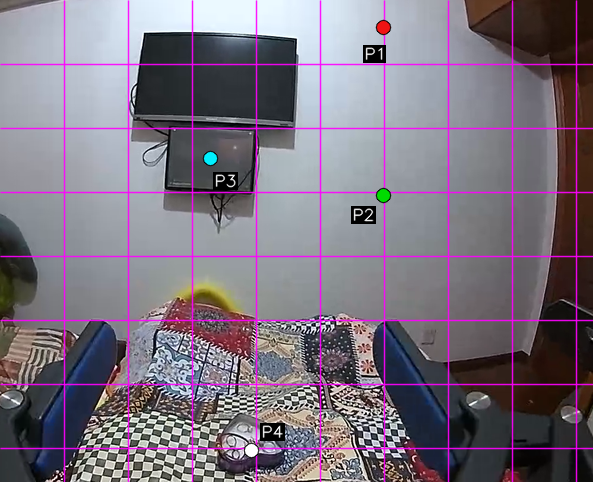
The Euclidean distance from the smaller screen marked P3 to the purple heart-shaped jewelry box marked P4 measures 1.31m.
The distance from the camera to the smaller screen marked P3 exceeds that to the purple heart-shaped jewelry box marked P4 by 1.07m.
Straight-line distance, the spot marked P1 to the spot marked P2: 0.91m.
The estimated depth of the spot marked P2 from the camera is 1.79m.
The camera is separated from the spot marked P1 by 1.68m.
